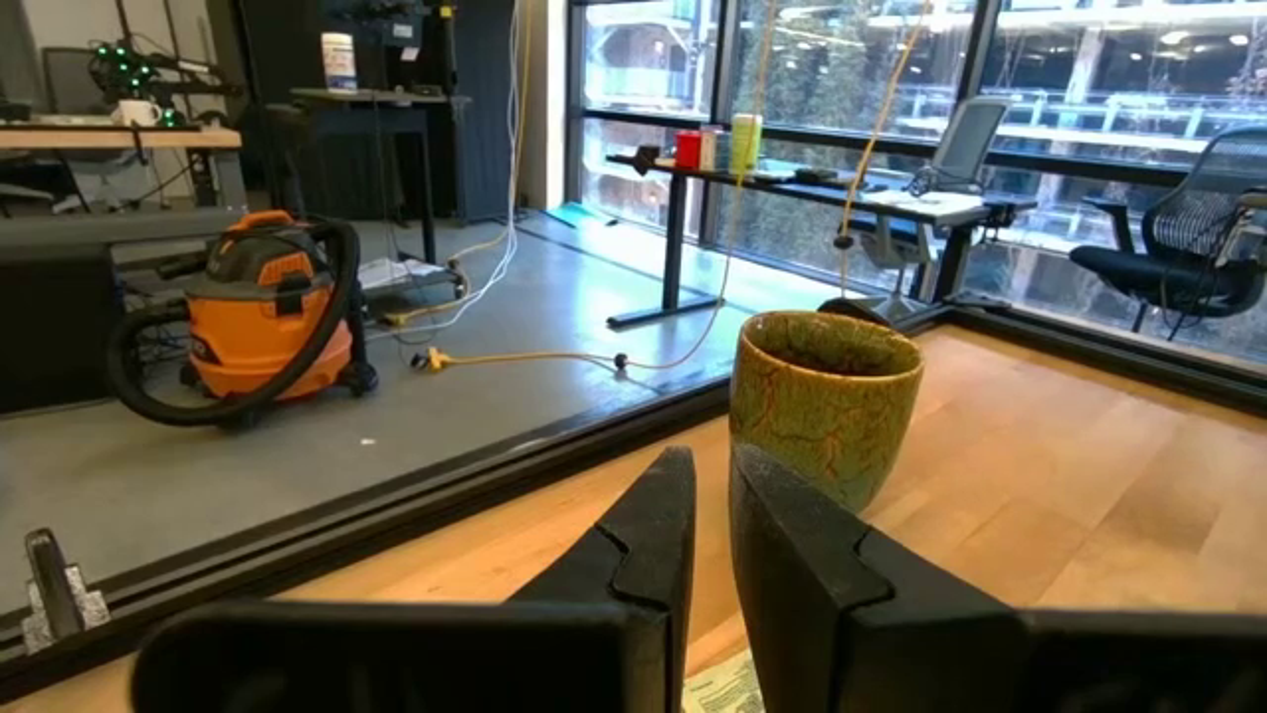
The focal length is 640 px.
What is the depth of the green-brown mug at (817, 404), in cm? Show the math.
True span ≈ 9.4 cm
Edge pixels: (733, 380), (906, 429)
Apparent span = √((906 − 733)² + (429 − 380)²) = 180 px
Distance = focal length × true span ÷ apparent span = 640 × 9.4 ÷ 180 = 33.4 cm
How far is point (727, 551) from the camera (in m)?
0.364
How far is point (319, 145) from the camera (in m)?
3.268
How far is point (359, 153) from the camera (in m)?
3.439
